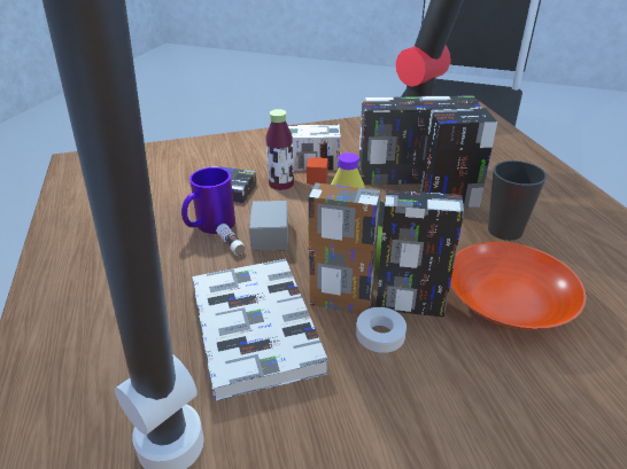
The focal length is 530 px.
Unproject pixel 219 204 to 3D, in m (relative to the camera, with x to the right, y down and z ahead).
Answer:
(-0.157, -0.050, 0.879)

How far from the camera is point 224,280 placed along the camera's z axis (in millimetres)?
773

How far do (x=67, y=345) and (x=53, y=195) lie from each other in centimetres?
42.7

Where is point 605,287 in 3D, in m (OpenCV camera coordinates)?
(0.427, 0.077, 0.796)

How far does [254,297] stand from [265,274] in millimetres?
51

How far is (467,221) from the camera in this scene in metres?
0.934

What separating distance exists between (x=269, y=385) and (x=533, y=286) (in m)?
0.418

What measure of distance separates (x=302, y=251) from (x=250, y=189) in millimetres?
213

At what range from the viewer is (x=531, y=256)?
0.812m

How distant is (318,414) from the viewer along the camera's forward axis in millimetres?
618

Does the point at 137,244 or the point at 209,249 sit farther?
the point at 209,249

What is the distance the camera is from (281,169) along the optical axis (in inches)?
39.32

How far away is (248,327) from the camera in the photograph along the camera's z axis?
2.287 ft

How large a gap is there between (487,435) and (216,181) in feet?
1.907

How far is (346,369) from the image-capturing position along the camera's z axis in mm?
671

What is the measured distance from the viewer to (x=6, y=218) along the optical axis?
88.20 inches

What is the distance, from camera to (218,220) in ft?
2.939

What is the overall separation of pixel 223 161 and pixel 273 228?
344 mm

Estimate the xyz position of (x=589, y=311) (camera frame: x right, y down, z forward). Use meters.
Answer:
(0.384, 0.107, 0.756)
